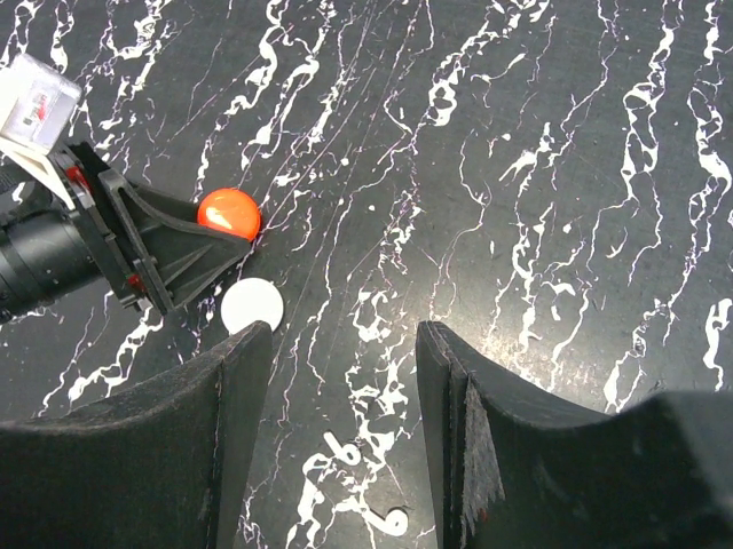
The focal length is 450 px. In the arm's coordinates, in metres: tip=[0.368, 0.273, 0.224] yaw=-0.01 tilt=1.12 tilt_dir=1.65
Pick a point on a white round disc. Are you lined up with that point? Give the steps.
White round disc: at (253, 300)
Where the gripper would land, going straight down: (399, 361)
Error right in the picture: about -0.112 m
Error up in the picture: about 0.048 m
Picture right, in the arm's axes = (cos(yaw), sin(yaw)) = (cos(-0.01), sin(-0.01)) = (1.000, -0.010)
Picture up, in the arm's axes = (-sin(yaw), cos(yaw)) = (0.010, 1.000)
Move = error right * picture right + error up * picture up = -0.112 * (1.000, -0.010) + 0.048 * (0.010, 1.000) = (-0.112, 0.049) m
Target = tip + move = (0.368, 0.273) + (-0.112, 0.049) = (0.256, 0.322) m
Length of the move = sqrt((-0.112)^2 + 0.049^2) = 0.122 m
Lined up (within 0.02 m)? 0.122 >= 0.02, so no
